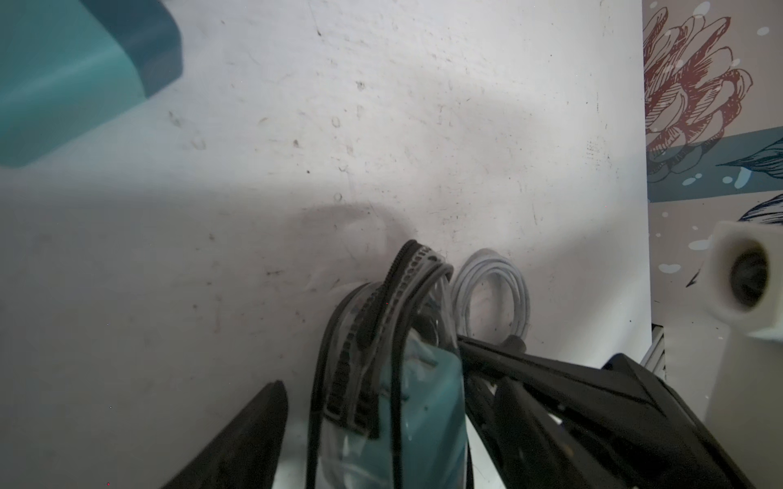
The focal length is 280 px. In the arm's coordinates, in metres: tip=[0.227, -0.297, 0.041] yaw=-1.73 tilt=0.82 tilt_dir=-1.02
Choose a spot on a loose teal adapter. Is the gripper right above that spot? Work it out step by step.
Loose teal adapter: pixel (64, 76)
Going straight down, the gripper lands at: (390, 394)
Error right in the picture ≈ -0.076 m
Error up in the picture ≈ 0.079 m
Picture right, in the arm's axes = (cos(yaw), sin(yaw)) = (cos(-1.73), sin(-1.73)) = (-0.159, -0.987)
Picture up, in the arm's axes = (-sin(yaw), cos(yaw)) = (0.987, -0.159)
Move = error right × picture right + error up × picture up = -0.076 × (-0.159, -0.987) + 0.079 × (0.987, -0.159) = (0.090, 0.062) m
Goal = tip + move = (0.227, -0.297) + (0.090, 0.062) = (0.317, -0.235) m
Distance to move = √(0.090² + 0.062²) = 0.109 m
Lined up (within 0.02 m)? 0.109 ≥ 0.02, so no
